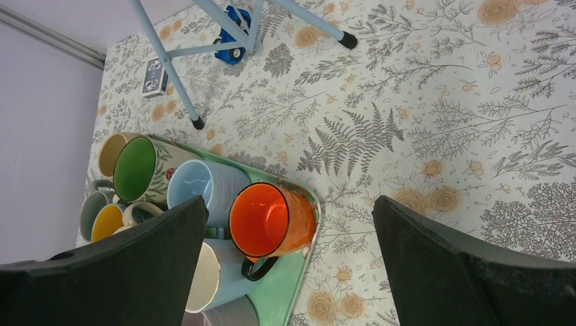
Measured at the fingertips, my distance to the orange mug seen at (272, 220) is 28.6 centimeters.
